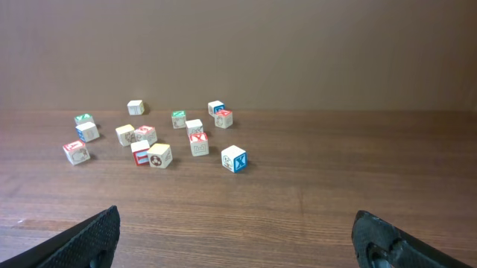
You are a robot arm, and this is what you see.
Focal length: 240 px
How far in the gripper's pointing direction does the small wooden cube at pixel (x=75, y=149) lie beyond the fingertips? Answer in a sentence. Depth-wise, along the approach, the small wooden cube at pixel (x=75, y=149) lies in front of the fingers by 31.1 centimeters.
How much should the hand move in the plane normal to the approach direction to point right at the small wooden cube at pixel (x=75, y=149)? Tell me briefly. Move 29.4 centimeters left and 13.6 centimeters down.
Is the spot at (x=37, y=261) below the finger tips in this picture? Yes.
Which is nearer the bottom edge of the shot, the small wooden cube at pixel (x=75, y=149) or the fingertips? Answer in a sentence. The fingertips are closer to the bottom edge than the small wooden cube at pixel (x=75, y=149).
